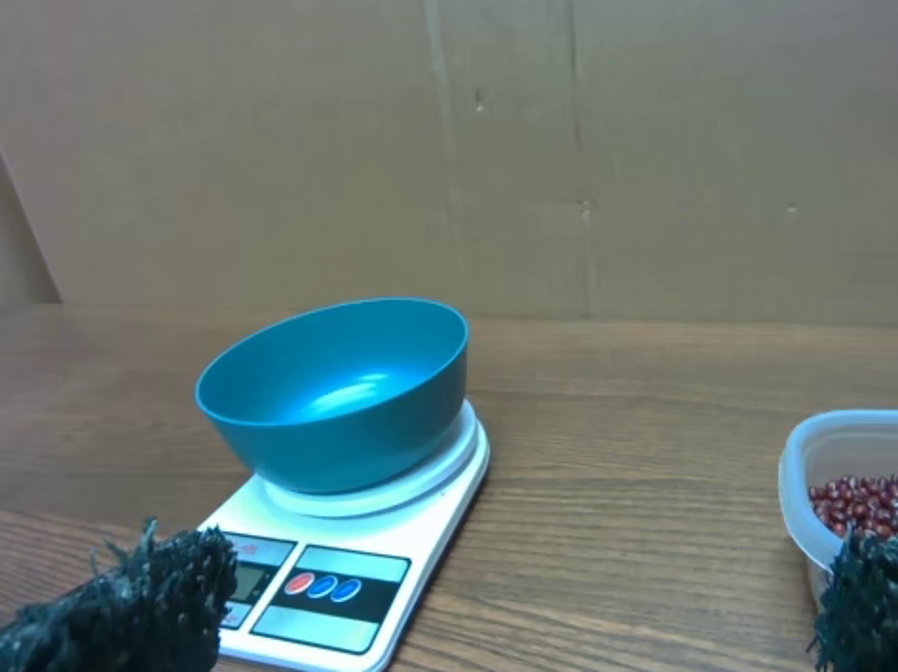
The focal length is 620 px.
The gripper's remaining advance to be level with the scale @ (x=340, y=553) is 0.187 metres.
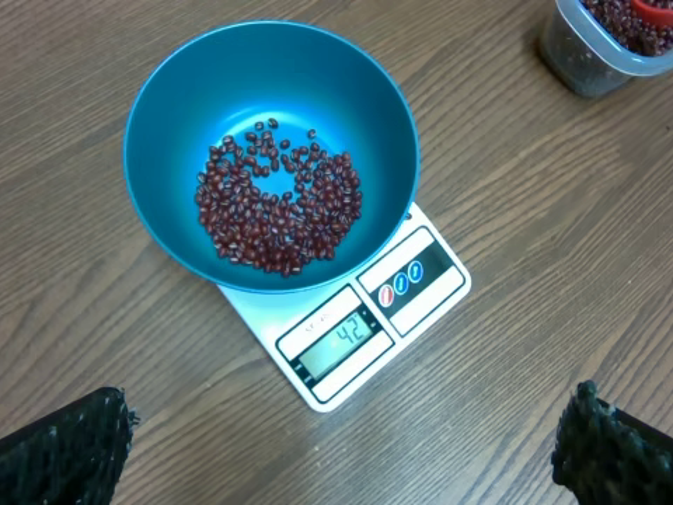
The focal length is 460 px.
The gripper's remaining advance to be level with the white scale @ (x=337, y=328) is 0.196 metres.
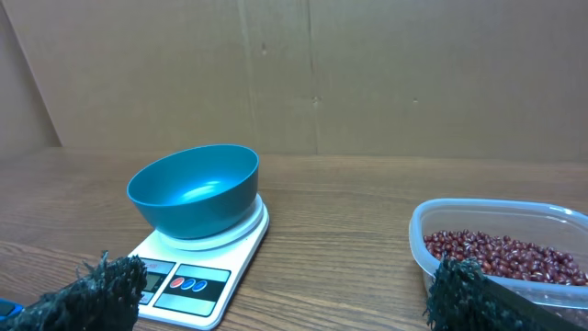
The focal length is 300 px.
The gripper's remaining advance to be level with the deep bright-blue round bowl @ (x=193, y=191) is 0.323 metres.
